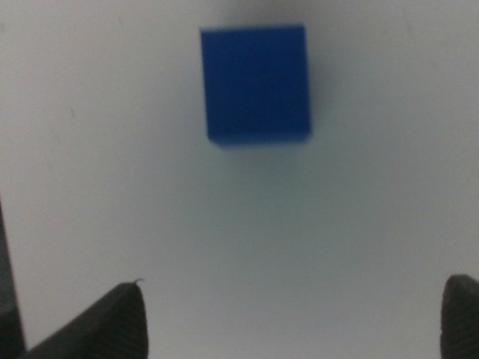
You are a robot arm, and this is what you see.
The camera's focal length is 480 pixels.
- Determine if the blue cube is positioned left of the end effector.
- Yes
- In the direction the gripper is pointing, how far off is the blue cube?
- Approx. 5.1 inches
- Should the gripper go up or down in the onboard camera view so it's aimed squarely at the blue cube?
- Up
